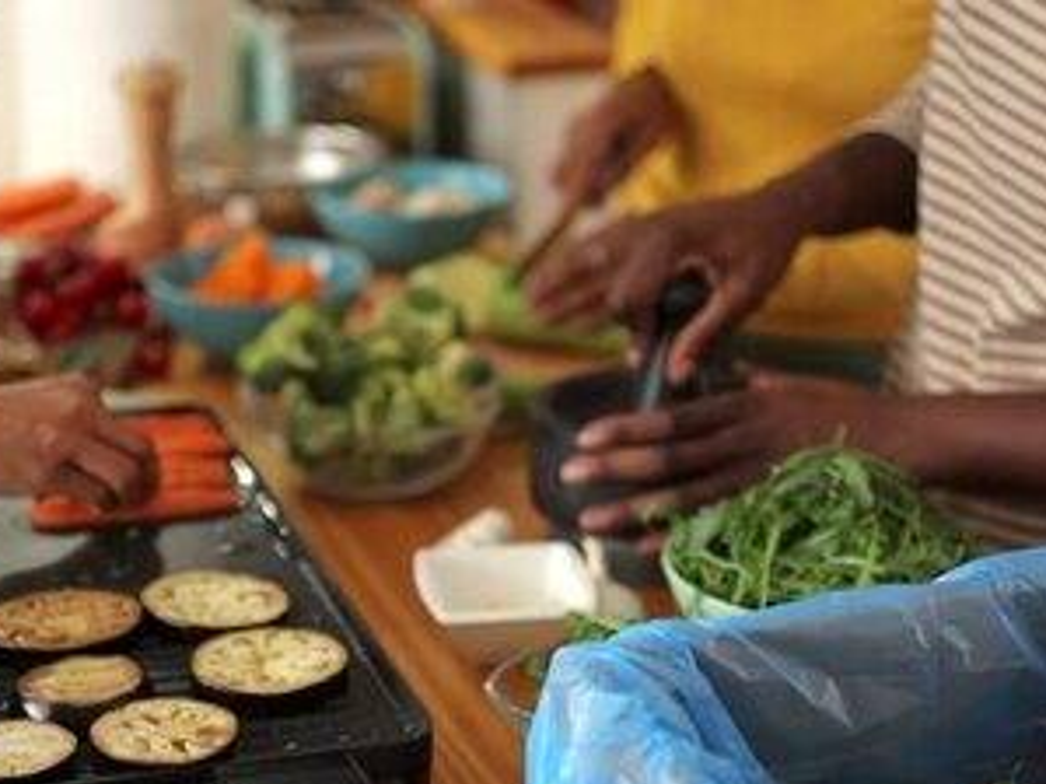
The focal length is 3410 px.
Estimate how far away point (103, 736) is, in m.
1.66
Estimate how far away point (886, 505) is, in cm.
177.2
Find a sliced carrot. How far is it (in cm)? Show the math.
Pixel: (131, 516)
Opposite edges: (33, 519), (239, 502)
Apparent span = sqrt((239 - 33)^2 + (519 - 502)^2) = 207 px
True span ≈ 11.8 cm
Depth = focal length * true span / apparent span = 3410 * 11.8 / 207 = 194.4 cm
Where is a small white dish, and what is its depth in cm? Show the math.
Pixel: (505, 596)
Opposite edges: (418, 593), (596, 596)
Apparent span = sqrt((596 - 418)^2 + (596 - 593)^2) = 178 px
True span ≈ 10.1 cm
Depth = focal length * true span / apparent span = 3410 * 10.1 / 178 = 193.5 cm
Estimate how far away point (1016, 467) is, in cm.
186.3
